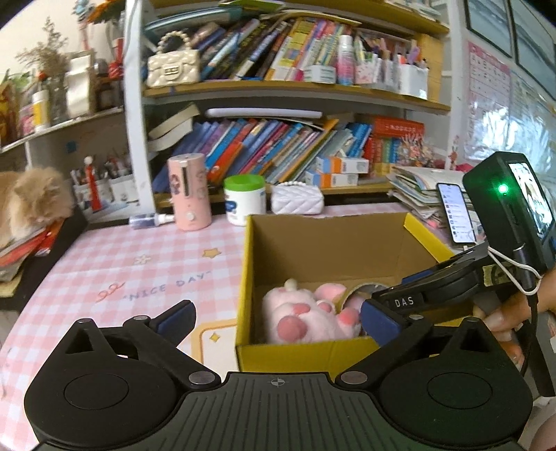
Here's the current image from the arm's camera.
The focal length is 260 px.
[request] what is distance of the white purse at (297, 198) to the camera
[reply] 0.620 m
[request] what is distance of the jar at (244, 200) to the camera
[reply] 0.562 m
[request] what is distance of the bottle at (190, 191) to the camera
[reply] 0.536 m
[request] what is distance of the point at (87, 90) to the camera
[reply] 0.398 m
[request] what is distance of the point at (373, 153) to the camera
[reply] 0.766 m
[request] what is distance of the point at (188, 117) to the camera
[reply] 0.591 m
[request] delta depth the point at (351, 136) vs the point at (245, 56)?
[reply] 0.175 m
